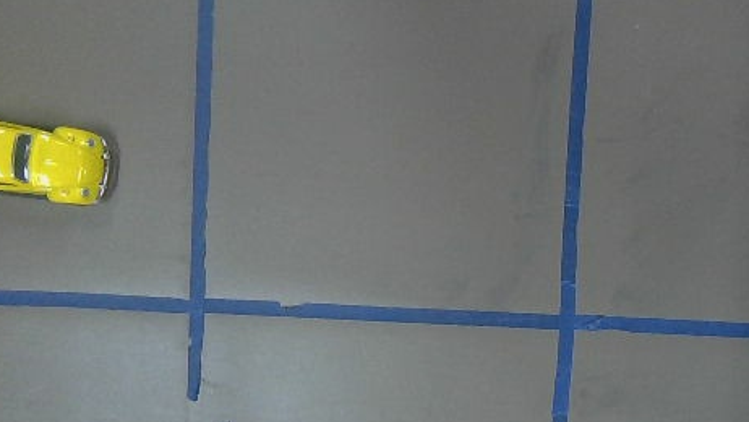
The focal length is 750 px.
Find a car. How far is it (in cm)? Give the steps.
Pixel: (60, 166)
Edge pixels: (25, 193), (33, 127)
Span in pixels = √((33 - 25)² + (193 - 127)²) = 66 px
Physical span ≈ 4.1 cm
Distance from the camera = focal length · physical span / span in pixels = 750 · 4.1 / 66 = 46.6 cm
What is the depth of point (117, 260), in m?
0.50
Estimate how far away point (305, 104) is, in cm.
48.8
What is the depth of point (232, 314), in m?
0.50
